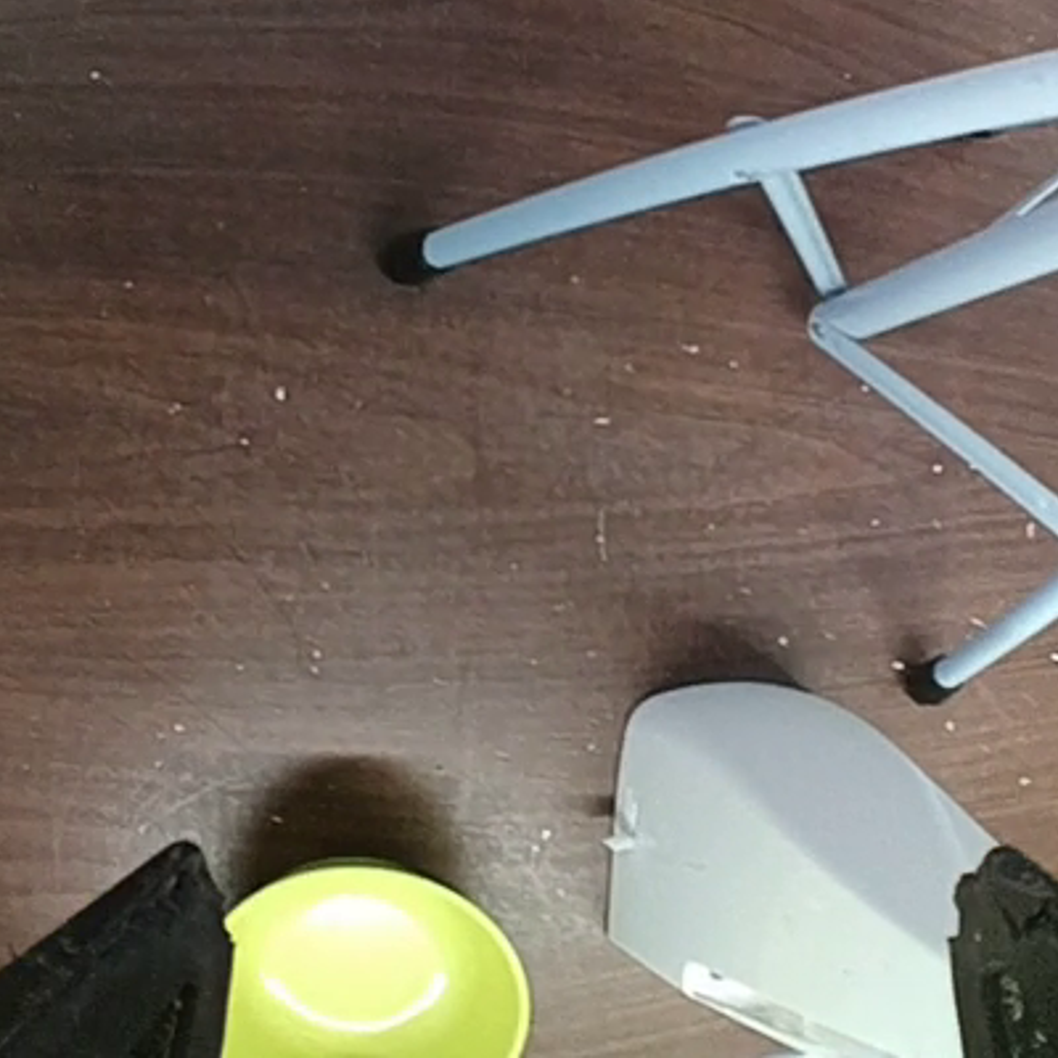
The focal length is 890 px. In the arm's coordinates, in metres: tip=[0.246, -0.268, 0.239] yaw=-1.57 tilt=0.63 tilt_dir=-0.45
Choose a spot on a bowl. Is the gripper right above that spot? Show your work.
Bowl: pixel (376, 979)
Spot straight below the gripper: (402, 675)
Error right in the image ~ -0.013 m
Error up in the image ~ -0.120 m
Image right, in the arm's axes = (cos(yaw), sin(yaw)) = (cos(-1.57), sin(-1.57)) = (0.001, -1.000)
Image up, in the arm's axes = (-sin(yaw), cos(yaw)) = (1.000, 0.001)
Move = error right * image right + error up * image up = -0.013 * (0.001, -1.000) + (-0.120) * (1.000, 0.001) = (-0.120, 0.013) m
Goal = tip + move = (0.246, -0.268) + (-0.120, 0.013) = (0.126, -0.255) m
Distance to move = sqrt((-0.120)**2 + 0.013**2) = 0.121 m
Lined up (within 0.02 m)? 0.121 >= 0.02, so no
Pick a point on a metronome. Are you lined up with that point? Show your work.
Metronome: pixel (800, 847)
Spot straight below the gripper: (402, 675)
Error right in the image ~ 0.102 m
Error up in the image ~ -0.042 m
Image right, in the arm's axes = (cos(yaw), sin(yaw)) = (cos(-1.57), sin(-1.57)) = (0.001, -1.000)
Image up, in the arm's axes = (-sin(yaw), cos(yaw)) = (1.000, 0.001)
Move = error right * image right + error up * image up = 0.102 * (0.001, -1.000) + (-0.042) * (1.000, 0.001) = (-0.042, -0.102) m
Goal = tip + move = (0.246, -0.268) + (-0.042, -0.102) = (0.204, -0.370) m
Distance to move = sqrt((-0.042)**2 + (-0.102)**2) = 0.110 m
Lined up (within 0.02 m)? 0.110 >= 0.02, so no
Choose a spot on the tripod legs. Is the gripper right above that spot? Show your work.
Tripod legs: pixel (879, 146)
Spot straight below the gripper: (402, 675)
Error right in the image ~ 0.082 m
Error up in the image ~ 0.132 m
Image right, in the arm's axes = (cos(yaw), sin(yaw)) = (cos(-1.57), sin(-1.57)) = (0.001, -1.000)
Image up, in the arm's axes = (-sin(yaw), cos(yaw)) = (1.000, 0.001)
Move = error right * image right + error up * image up = 0.082 * (0.001, -1.000) + 0.132 * (1.000, 0.001) = (0.132, -0.082) m
Goal = tip + move = (0.246, -0.268) + (0.132, -0.082) = (0.378, -0.350) m
Distance to move = sqrt(0.132**2 + (-0.082)**2) = 0.155 m
Lined up (within 0.02 m)? 0.155 >= 0.02, so no
